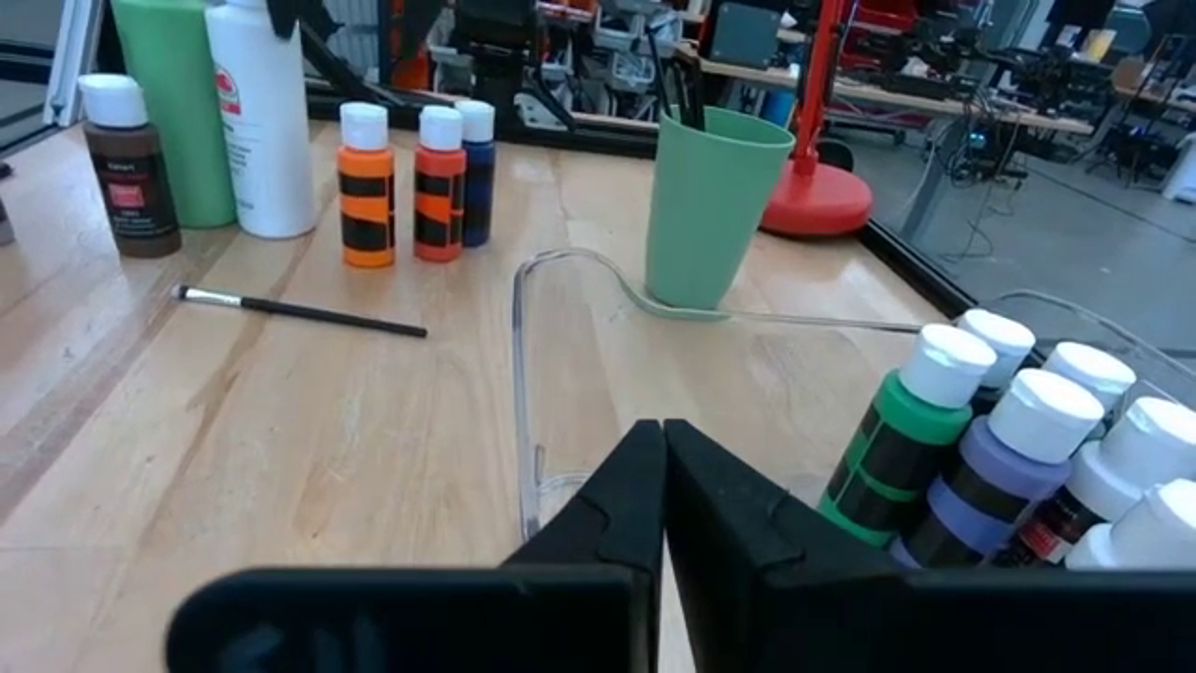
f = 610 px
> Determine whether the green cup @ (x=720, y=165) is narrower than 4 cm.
No
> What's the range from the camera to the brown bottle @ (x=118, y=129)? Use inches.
12.9 in.
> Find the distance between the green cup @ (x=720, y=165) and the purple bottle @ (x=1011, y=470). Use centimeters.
Somewhere around 22.5 cm.
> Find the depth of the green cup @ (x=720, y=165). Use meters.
0.359 m.
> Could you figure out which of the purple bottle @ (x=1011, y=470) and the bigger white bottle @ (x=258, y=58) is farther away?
It would be the bigger white bottle.
